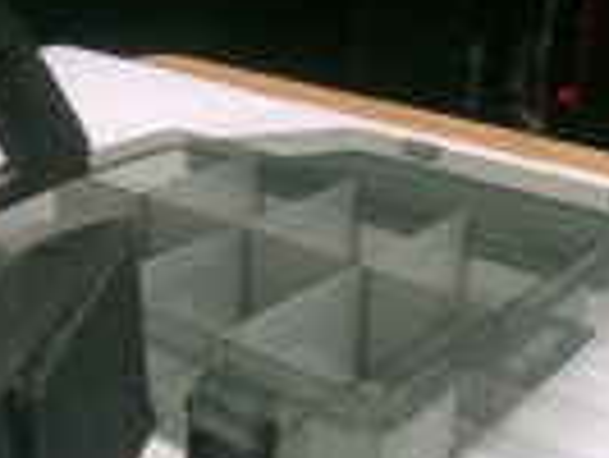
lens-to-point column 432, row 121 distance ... 68.1 cm
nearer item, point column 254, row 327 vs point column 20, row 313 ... point column 20, row 313
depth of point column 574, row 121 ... 212.3 cm
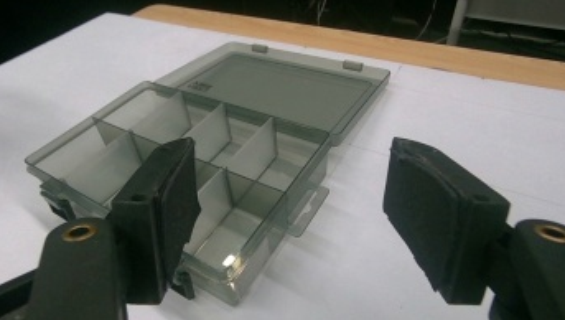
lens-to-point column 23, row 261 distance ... 24.2 cm
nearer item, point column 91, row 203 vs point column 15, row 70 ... point column 91, row 203
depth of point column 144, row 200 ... 7.2 cm
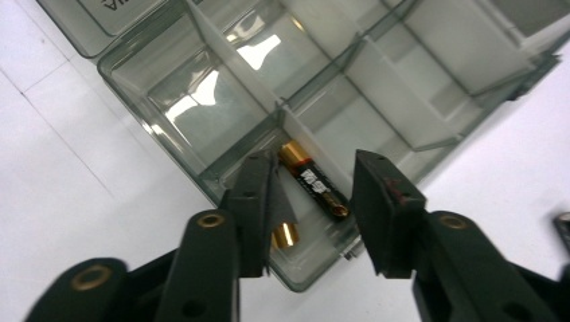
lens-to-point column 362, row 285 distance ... 16.1 cm
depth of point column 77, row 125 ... 15.8 cm
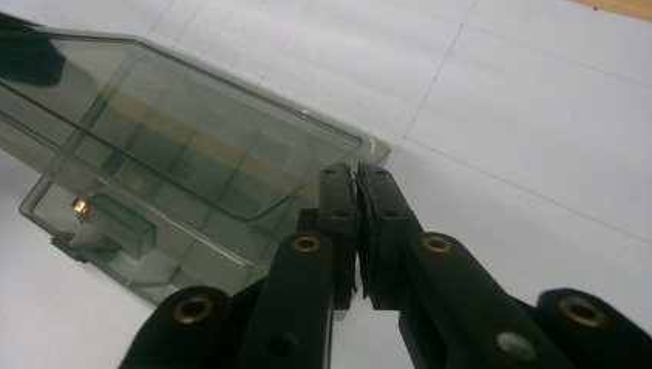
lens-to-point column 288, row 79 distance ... 26.0 cm
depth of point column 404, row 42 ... 25.6 cm
